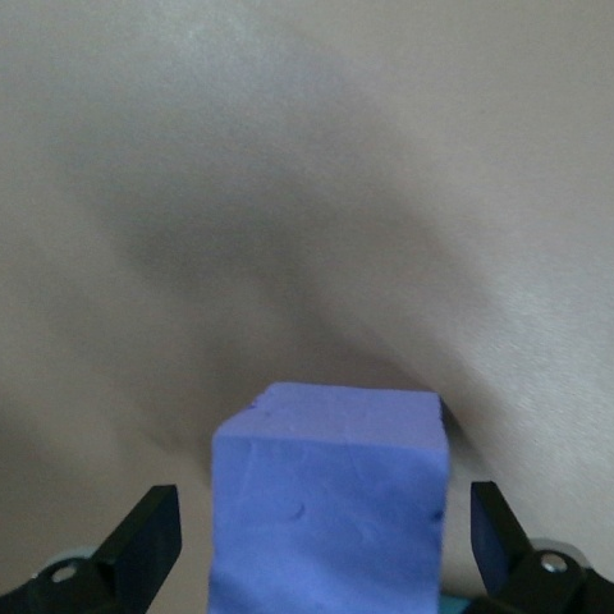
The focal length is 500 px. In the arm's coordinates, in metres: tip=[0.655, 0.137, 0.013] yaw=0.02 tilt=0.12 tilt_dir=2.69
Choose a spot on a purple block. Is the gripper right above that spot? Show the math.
Purple block: at (331, 473)
Where the gripper would land: (326, 489)
Error right in the picture: about 0.008 m
Error up in the picture: about 0.021 m
Picture right, in the arm's axes = (cos(yaw), sin(yaw)) = (cos(0.02), sin(0.02)) = (1.000, 0.020)
Picture up, in the arm's axes = (-sin(yaw), cos(yaw)) = (-0.020, 1.000)
Move = error right * picture right + error up * picture up = 0.008 * (1.000, 0.020) + 0.021 * (-0.020, 1.000) = (0.008, 0.021) m
New position = tip + move = (0.655, 0.137) + (0.008, 0.021) = (0.663, 0.158) m
Length of the move = sqrt(0.008^2 + 0.021^2) = 0.022 m
Lined up (within 0.02 m)? 0.022 >= 0.02, so no
